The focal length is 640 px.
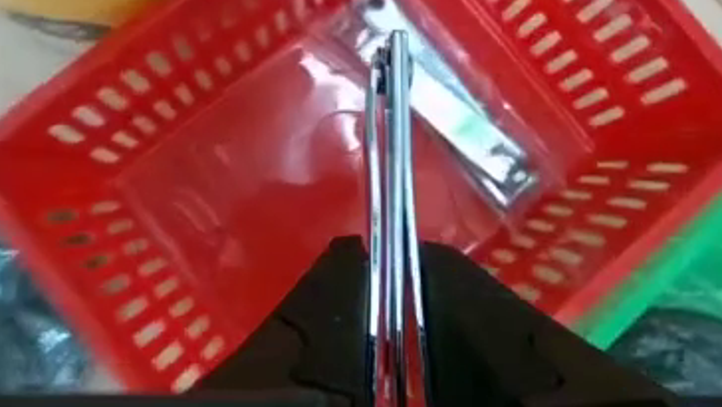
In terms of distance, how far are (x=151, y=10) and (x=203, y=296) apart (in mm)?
87

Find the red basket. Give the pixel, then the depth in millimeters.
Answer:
(568,90), 197 millimeters

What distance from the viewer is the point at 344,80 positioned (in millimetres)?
197

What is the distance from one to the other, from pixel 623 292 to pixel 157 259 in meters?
0.123

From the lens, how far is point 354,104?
0.197 meters

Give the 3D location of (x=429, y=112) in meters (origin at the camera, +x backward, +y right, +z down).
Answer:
(-0.198, 0.021, -0.028)

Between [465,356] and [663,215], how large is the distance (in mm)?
99

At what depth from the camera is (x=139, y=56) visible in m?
0.147

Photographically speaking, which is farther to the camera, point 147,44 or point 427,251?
point 147,44

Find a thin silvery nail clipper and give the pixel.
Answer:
(391,189)

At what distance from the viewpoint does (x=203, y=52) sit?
165 millimetres

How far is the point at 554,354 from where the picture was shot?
0.069m

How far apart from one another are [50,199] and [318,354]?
0.112 metres

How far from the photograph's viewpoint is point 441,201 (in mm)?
199

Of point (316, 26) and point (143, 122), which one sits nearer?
point (143, 122)

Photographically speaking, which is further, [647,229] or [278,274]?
[278,274]

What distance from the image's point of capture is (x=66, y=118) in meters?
0.146

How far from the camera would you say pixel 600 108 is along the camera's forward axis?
19.2 centimetres

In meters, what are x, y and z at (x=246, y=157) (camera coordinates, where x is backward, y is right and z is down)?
(-0.194, -0.035, -0.014)
